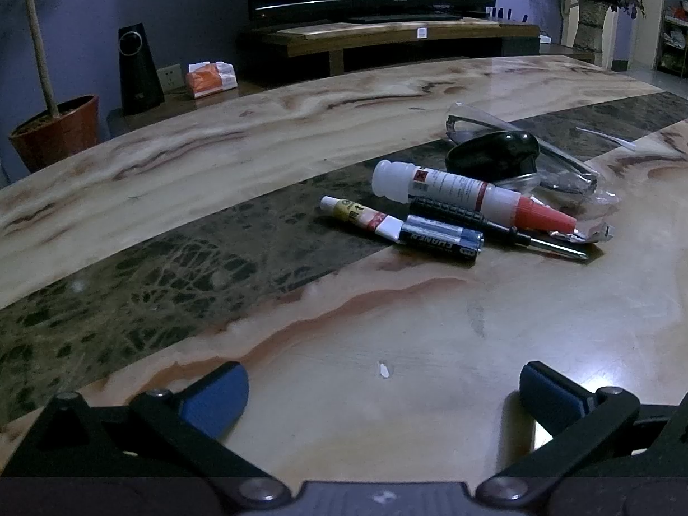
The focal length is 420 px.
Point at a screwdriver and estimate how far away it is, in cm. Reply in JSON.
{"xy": [419, 206], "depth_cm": 24.4}
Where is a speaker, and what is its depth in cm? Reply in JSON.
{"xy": [139, 82], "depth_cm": 91.0}
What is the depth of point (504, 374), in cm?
16.1
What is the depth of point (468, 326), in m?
0.18
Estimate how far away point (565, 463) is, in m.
0.07
